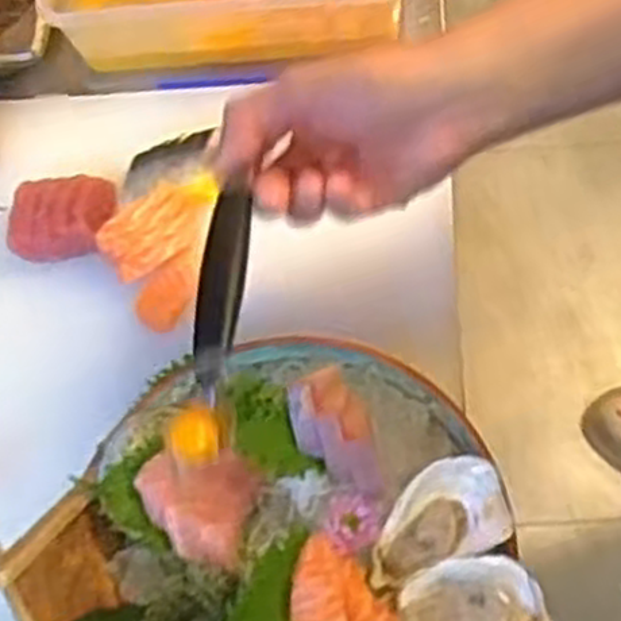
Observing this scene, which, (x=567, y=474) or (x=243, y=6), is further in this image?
(x=567, y=474)

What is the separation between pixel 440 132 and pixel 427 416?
6.73 inches

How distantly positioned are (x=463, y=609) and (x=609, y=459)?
0.99 metres

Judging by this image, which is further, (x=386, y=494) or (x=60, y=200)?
(x=60, y=200)

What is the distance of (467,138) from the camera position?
18.40 inches

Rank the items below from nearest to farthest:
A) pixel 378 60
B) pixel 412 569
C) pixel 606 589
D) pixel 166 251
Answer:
1. pixel 378 60
2. pixel 412 569
3. pixel 166 251
4. pixel 606 589

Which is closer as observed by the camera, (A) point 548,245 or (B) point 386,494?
(B) point 386,494

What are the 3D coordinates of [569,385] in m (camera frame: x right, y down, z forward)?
(0.377, 0.109, 1.473)

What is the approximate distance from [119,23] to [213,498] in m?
0.34

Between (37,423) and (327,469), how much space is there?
0.25 meters

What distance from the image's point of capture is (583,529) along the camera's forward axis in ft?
4.79

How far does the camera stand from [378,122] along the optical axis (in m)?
0.47

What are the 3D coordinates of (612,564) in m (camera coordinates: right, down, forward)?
(0.424, 0.354, 1.441)

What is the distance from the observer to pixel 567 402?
1.47m

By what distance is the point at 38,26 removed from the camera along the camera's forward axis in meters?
0.70

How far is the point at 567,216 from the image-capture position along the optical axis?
1540 mm

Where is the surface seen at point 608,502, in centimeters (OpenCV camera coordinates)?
(42.5, 27.3, 145.6)

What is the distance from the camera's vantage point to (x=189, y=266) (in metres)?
0.67

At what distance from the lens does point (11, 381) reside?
2.265 feet

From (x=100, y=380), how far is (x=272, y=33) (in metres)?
0.27

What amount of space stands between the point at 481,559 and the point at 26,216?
0.37m

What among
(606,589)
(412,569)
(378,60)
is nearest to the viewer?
(378,60)

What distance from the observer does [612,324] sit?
1596mm
